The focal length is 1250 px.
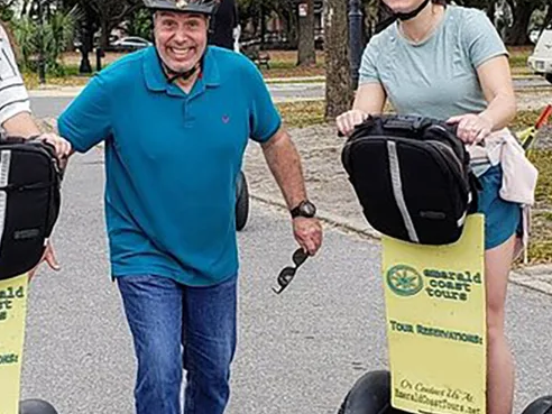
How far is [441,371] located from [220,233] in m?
0.83

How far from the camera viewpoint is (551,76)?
27438mm

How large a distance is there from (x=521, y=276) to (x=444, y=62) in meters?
4.50

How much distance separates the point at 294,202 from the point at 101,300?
133 inches

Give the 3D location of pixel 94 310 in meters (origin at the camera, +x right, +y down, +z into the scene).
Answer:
(-1.05, 0.60, 7.19)

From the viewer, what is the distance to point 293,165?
4324mm

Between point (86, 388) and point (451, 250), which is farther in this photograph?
point (86, 388)

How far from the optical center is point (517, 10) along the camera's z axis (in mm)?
52610

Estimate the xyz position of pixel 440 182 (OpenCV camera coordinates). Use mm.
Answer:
(459, -70, 3549)

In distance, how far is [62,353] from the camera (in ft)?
20.5

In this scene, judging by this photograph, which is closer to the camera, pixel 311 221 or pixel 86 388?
pixel 311 221

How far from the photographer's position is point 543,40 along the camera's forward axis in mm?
27361

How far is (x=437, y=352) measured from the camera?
3833mm

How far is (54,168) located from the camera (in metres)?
3.33

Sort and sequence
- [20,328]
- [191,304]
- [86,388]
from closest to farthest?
[20,328] < [191,304] < [86,388]

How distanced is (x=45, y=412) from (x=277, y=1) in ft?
152

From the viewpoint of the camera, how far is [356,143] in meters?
3.70

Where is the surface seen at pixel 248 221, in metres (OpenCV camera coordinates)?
(-0.23, 0.12, 10.52)

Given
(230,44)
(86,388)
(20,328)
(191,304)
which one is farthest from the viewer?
(230,44)

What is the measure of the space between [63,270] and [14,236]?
513 cm

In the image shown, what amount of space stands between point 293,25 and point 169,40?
191ft

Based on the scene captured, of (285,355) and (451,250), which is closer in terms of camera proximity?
(451,250)

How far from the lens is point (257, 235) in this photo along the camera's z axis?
9877mm
